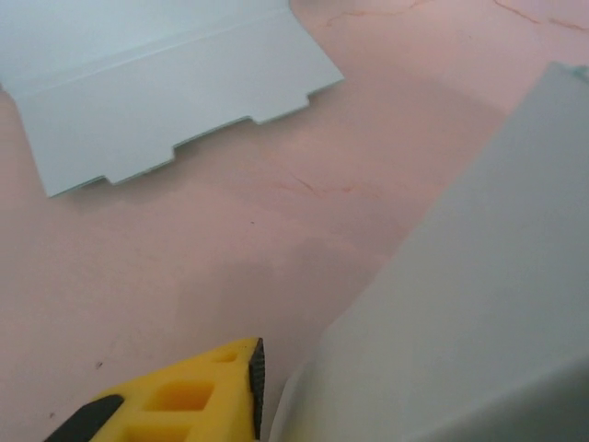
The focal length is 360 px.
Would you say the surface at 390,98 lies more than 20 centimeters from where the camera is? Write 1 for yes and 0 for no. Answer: 0
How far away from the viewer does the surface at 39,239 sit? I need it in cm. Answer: It's 10.4 centimeters away.
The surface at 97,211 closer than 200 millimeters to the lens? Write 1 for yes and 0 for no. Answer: 1
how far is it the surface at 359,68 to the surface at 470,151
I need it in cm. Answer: It comes to 5.2 centimeters.
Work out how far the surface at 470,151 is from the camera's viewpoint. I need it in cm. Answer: Roughly 13.6 centimeters from the viewpoint.
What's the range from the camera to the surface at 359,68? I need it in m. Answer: Estimated at 0.134 meters.
